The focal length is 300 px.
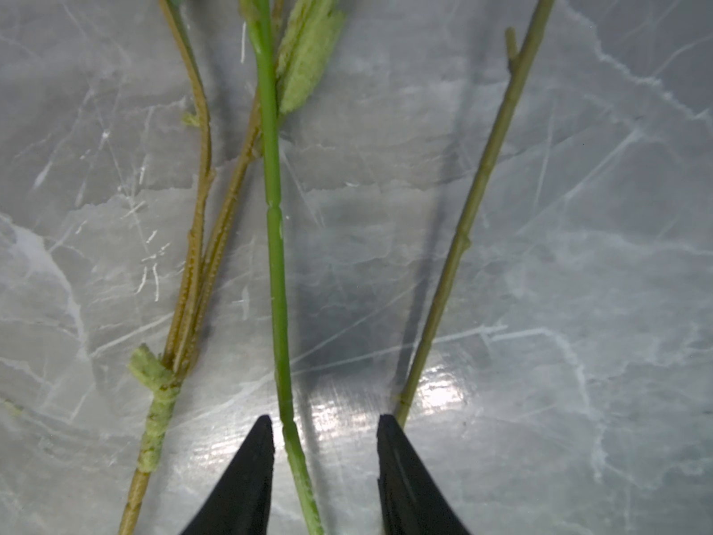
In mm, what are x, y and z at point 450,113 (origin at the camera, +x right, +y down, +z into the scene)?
(30, -48, 102)

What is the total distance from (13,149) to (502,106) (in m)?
0.172

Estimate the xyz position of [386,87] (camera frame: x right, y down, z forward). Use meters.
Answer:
(0.009, -0.056, 0.100)

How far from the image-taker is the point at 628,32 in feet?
0.334

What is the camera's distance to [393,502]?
80 mm

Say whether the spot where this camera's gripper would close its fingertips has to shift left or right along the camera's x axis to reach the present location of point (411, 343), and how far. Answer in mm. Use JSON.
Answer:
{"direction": "right", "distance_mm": 31}

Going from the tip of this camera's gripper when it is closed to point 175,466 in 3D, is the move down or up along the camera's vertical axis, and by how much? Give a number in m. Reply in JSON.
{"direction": "down", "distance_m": 0.027}

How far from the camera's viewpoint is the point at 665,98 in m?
0.106

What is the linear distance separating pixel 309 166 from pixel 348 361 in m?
0.068

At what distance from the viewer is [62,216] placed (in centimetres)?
9.9

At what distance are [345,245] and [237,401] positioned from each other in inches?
2.74

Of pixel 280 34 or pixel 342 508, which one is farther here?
pixel 342 508

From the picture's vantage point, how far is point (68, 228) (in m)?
0.100

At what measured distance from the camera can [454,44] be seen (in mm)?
99

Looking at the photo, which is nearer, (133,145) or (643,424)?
(133,145)

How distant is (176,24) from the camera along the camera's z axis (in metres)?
0.090

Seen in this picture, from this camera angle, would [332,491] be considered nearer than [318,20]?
No

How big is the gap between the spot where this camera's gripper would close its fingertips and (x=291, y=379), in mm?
24

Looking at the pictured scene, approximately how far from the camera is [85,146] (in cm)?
9.6

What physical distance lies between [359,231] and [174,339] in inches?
2.88

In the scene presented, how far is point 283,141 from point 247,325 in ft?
0.207

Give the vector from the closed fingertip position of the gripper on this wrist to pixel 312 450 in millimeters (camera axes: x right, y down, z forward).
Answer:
(-6, 19, 22)

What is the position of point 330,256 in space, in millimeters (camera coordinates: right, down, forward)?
(-10, -4, 107)

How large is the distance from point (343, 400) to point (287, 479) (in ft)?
0.127

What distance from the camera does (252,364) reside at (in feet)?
0.363
